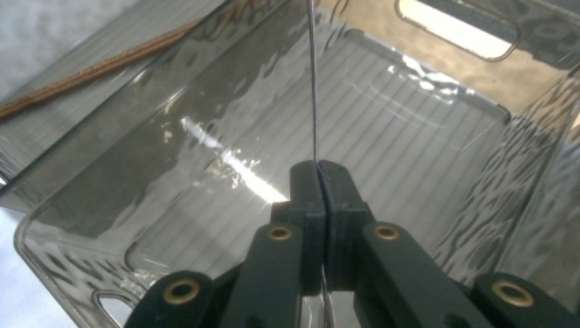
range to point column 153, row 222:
8 inches
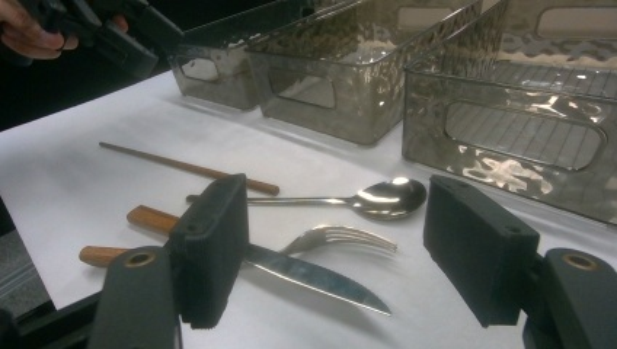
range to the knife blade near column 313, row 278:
7 inches
